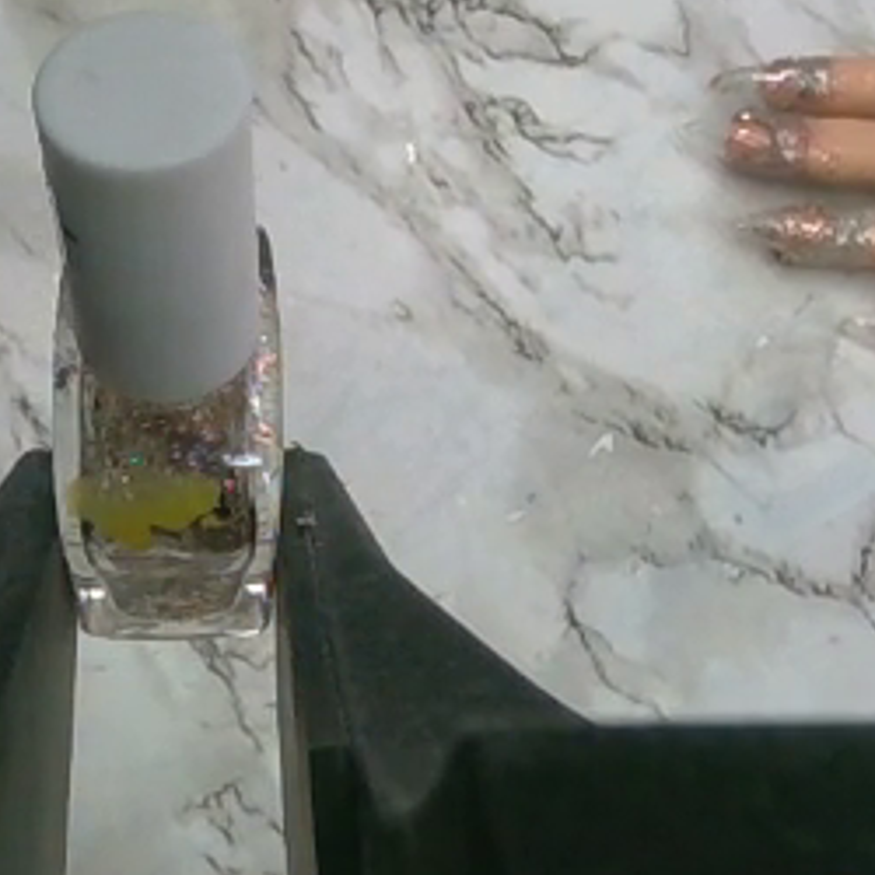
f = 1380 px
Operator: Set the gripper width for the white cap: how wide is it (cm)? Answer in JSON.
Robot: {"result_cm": 1.5}
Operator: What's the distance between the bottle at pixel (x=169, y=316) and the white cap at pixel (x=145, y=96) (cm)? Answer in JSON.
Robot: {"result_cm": 1.8}
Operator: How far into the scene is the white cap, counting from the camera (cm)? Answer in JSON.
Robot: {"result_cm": 9.6}
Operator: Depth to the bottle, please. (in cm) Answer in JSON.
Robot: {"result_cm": 10.5}
